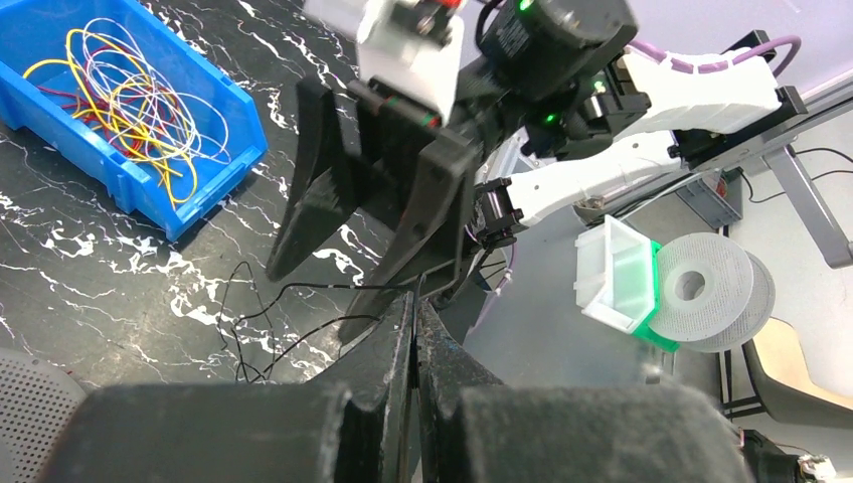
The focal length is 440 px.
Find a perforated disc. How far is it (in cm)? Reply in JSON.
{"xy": [703, 262], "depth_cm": 74.5}
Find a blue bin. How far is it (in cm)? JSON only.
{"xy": [36, 20], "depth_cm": 41.8}
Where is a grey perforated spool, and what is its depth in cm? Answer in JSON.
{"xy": [42, 394], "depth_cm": 34.2}
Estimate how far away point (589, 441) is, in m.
0.030
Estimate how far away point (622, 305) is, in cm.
80.4
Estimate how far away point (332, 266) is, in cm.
57.6
